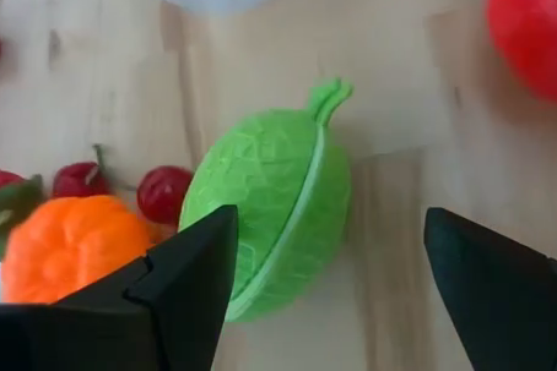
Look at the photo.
Operator: Is the orange ball less than 70 mm from the gripper's fingertips? True or false?
Robot: false
Operator: Is the green ribbed fruit less than 30 mm from the gripper's fingertips? True or false?
Robot: true
